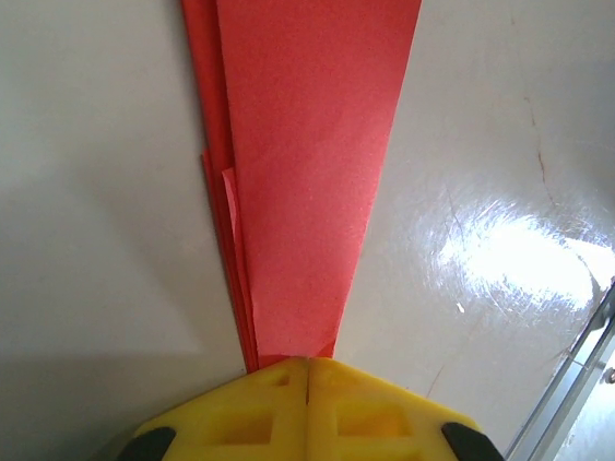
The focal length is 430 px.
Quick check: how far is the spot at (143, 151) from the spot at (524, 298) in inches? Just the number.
6
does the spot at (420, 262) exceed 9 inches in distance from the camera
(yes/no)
no
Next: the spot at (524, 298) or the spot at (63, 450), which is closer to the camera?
spot at (63, 450)
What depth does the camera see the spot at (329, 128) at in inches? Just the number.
3
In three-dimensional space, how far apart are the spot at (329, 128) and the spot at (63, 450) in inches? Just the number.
3
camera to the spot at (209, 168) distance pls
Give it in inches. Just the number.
3
